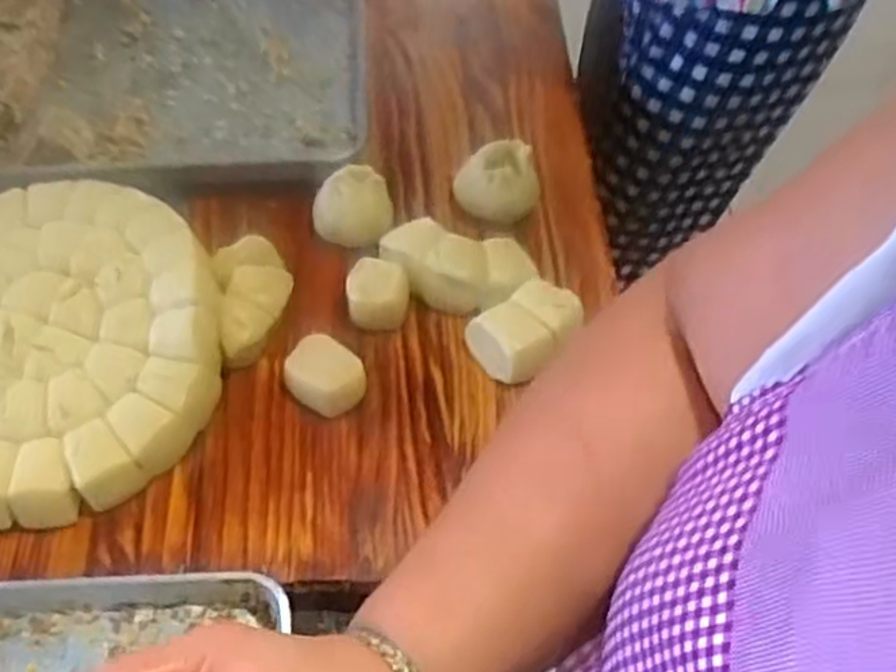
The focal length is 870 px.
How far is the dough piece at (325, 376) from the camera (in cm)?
74.4
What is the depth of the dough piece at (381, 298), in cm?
78.4
